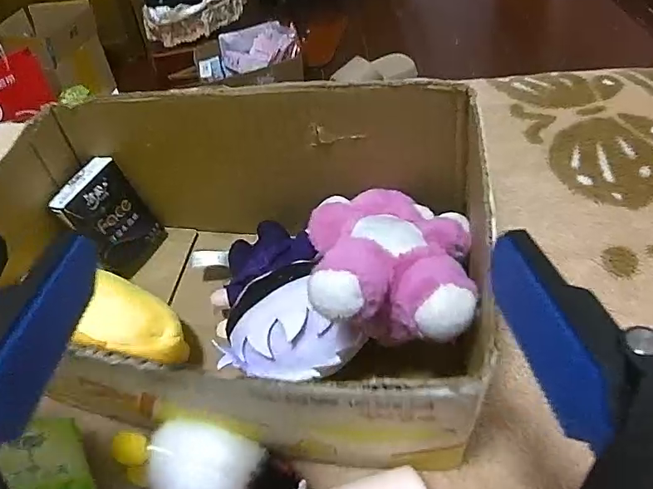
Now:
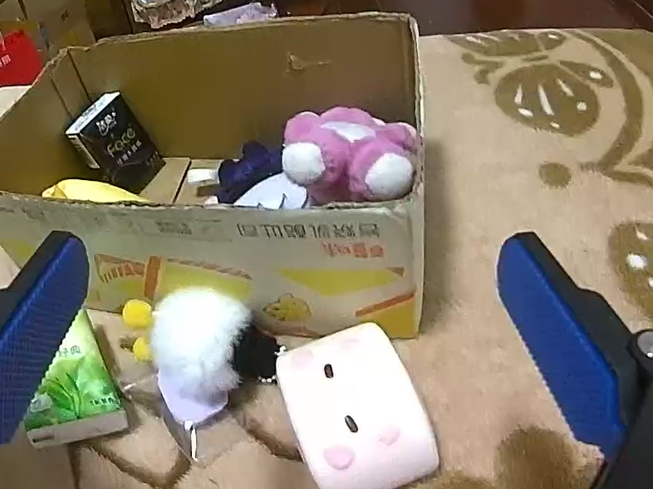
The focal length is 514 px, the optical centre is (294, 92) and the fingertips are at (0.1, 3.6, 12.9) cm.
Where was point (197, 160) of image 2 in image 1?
[204, 233]
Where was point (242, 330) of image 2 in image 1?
[255, 475]
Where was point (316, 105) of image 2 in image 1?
[347, 187]
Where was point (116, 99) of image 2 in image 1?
[108, 165]
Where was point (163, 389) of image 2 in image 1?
out of view
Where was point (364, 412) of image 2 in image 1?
out of view
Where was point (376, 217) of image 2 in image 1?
[434, 398]
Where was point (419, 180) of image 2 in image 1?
[485, 320]
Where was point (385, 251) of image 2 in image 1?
[439, 419]
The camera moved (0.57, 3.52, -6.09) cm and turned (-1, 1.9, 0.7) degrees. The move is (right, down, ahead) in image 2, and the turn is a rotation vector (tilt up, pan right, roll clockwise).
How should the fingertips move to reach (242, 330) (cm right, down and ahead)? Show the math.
Match in image 1: (255, 475)
Lens distortion: too large to triangulate
Estimated depth ≈ 22.2 cm
Right of the camera ≈ -2.4 cm
Down from the camera ≈ 11.2 cm
Offset = (right, down, depth) − fingertips = (-2.4, 11.2, 22.2) − (0.1, 3.6, 12.9) = (-2.5, 7.6, 9.3) cm
Is that point where the fingertips would close? no
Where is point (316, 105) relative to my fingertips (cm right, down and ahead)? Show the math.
Match in image 1: (347, 187)
Lens distortion: small
With the camera's turn undone = (347, 187) rotated by (1, -1.9, -0.7) degrees = (331, 177)
Parallax in y = 177 − 105 = 72 px
Pixels from centre = 177 − 92 = 85 px
Depth = (focal length × move down − pixels from centre × move ahead) / parallax = (514 × 3.52 − 85 × (-6.09)) / 72 = (1809.28 − (-517.65)) / 72 = 2326.93 / 72 = 32.3 cm
Right of the camera = (x − centre x) × depth / focal length = (316 − 294) × 32.3 / 514 = 1.4 cm
Down from the camera = (y − centre y) × depth / focal length = (105 − 92) × 32.3 / 514 = 0.8 cm
Offset = (right, down, depth) − fingertips = (1.4, 0.8, 32.3) − (0.1, 3.6, 12.9) = (1.3, -2.8, 19.4) cm
Is that point where the fingertips would close? no
